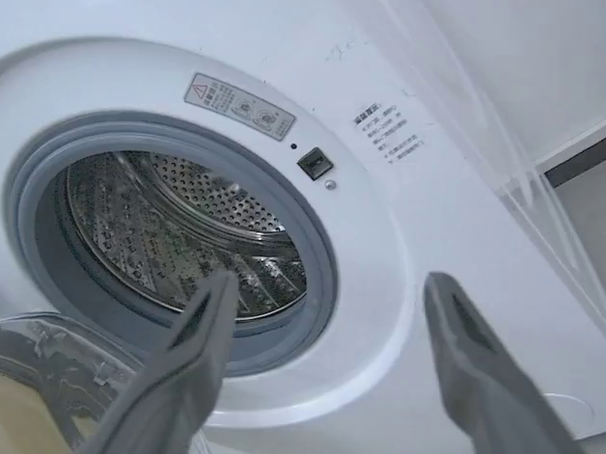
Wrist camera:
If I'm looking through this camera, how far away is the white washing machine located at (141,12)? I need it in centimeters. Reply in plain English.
The distance between the camera and the white washing machine located at (141,12) comes out to 33.0 cm.

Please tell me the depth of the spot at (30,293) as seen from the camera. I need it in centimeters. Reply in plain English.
Seen from the camera, the spot at (30,293) lies at a depth of 55.4 cm.

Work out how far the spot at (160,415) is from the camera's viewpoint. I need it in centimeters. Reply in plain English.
Seen from the camera, the spot at (160,415) lies at a depth of 7.7 cm.

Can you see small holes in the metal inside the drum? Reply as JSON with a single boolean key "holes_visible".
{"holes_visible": true}

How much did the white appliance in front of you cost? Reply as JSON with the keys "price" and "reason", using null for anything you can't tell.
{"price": null, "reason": "The photo doesn't show what the appliance cost."}

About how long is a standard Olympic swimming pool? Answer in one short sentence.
A standard Olympic swimming pool is 50 metres long.

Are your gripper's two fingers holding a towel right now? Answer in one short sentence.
No, there is no towel between my fingers.

